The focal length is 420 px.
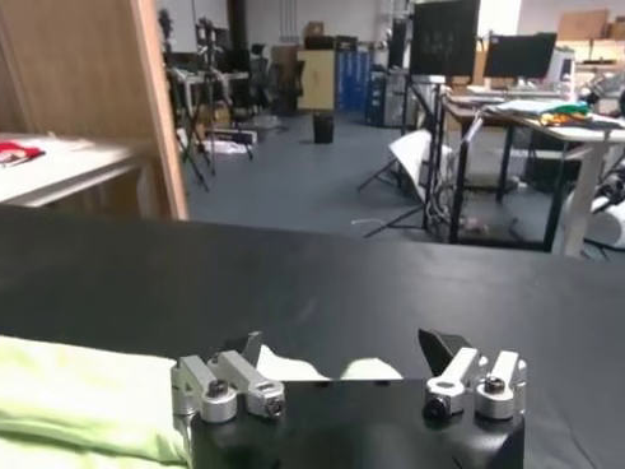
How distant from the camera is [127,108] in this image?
1486 millimetres

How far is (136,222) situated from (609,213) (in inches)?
99.50

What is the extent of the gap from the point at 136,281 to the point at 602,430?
1.464 feet

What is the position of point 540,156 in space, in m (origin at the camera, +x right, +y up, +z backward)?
(1.920, 0.658, -3.481)

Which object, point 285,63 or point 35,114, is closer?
point 35,114

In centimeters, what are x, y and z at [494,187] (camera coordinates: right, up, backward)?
(146.5, 37.3, -334.1)

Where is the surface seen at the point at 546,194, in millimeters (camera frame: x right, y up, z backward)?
(1871, 319, -3296)

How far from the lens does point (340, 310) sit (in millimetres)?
409

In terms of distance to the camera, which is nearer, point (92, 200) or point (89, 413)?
point (89, 413)

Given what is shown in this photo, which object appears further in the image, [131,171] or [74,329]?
[131,171]

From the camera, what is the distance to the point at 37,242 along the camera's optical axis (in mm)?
565

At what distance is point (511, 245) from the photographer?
237.0 centimetres

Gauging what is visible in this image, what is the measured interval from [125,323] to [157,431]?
0.509ft

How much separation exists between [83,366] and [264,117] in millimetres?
6255

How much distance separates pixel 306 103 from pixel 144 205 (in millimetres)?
6611

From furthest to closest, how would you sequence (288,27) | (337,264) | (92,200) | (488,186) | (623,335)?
(288,27), (488,186), (92,200), (337,264), (623,335)

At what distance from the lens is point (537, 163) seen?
3507mm

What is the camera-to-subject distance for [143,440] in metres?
0.264

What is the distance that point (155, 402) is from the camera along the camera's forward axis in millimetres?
294

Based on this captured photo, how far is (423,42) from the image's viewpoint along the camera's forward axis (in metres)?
2.006

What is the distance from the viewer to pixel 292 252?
528mm

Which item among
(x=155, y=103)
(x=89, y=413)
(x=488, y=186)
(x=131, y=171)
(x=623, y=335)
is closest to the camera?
(x=89, y=413)

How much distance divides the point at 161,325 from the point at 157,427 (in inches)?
5.19
